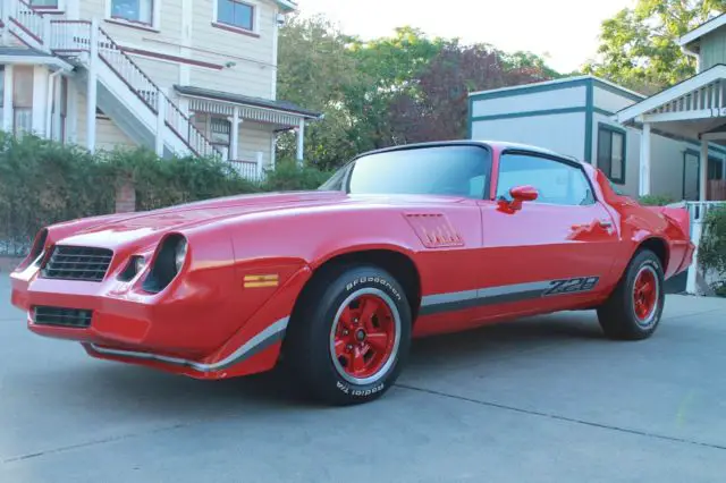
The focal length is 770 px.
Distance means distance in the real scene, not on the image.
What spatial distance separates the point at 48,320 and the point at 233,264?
104cm

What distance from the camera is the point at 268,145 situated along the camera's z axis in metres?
23.8

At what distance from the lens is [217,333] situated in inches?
135

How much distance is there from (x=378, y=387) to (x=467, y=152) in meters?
1.87

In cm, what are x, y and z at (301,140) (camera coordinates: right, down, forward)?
(-186, -306, 2308)

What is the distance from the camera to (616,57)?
36875 millimetres

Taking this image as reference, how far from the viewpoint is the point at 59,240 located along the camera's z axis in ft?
13.2

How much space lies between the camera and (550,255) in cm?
506

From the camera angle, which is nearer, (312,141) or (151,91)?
(151,91)

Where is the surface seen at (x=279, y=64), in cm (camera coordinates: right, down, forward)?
(-363, -772, 3331)

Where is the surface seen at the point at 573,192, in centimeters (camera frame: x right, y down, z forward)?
(156, -37, 568)

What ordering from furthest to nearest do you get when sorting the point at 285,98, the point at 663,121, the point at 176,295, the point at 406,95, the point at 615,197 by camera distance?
the point at 406,95 > the point at 285,98 > the point at 663,121 > the point at 615,197 > the point at 176,295

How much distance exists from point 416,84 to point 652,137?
19599 millimetres

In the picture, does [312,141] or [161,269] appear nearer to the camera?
[161,269]

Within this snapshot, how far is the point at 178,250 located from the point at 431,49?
138 feet

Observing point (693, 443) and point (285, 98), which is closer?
point (693, 443)

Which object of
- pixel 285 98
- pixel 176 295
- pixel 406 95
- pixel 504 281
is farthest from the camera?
pixel 406 95

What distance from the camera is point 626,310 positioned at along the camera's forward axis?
5859 millimetres

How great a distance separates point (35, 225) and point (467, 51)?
3031 centimetres

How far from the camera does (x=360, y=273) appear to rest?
3.89m

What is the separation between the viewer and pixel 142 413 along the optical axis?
3732 mm

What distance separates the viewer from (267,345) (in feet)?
11.7

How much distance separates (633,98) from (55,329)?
20.4 meters
